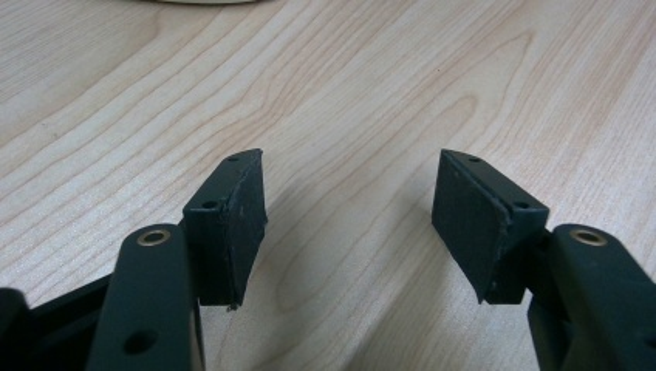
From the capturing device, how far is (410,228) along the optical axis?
10.7 cm

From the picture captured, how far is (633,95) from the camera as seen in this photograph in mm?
132

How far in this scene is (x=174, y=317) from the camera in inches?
1.74

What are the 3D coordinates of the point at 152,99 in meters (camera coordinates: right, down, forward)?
(-0.068, -0.033, 0.129)

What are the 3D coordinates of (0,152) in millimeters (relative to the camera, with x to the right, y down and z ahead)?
(-115, -12, 118)

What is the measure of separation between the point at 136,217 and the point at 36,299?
3.4 cm

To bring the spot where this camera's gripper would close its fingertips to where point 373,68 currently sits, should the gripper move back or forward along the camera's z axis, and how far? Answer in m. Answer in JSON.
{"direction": "forward", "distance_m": 0.025}

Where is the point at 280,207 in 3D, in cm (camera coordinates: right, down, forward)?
(-1.5, 0.7, 11.0)

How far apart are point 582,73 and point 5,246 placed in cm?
21.7

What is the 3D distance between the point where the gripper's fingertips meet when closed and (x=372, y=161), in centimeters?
1.3

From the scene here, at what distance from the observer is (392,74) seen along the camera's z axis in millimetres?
135

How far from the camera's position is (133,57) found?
5.44 inches

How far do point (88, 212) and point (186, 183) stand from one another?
0.032 meters

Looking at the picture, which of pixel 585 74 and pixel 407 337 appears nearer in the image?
pixel 407 337

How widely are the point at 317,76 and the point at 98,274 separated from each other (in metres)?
0.102

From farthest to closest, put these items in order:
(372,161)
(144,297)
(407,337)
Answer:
(372,161), (407,337), (144,297)

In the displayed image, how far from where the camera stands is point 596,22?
0.151 metres

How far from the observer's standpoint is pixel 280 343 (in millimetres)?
92

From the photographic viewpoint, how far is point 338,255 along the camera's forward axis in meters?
0.103

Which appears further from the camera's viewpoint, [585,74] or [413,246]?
[585,74]

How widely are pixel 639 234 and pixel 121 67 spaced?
0.197m

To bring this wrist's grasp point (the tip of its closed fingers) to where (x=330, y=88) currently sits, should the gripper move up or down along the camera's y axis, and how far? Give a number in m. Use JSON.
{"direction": "up", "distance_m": 0.040}

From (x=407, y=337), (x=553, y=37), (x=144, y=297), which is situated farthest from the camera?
(x=553, y=37)

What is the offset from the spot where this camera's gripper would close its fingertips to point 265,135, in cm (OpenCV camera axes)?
(-3.3, -2.0, 1.0)

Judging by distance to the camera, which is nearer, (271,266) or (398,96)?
(271,266)

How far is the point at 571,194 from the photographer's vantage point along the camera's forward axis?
112 mm

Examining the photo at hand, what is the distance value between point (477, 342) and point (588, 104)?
0.103 meters
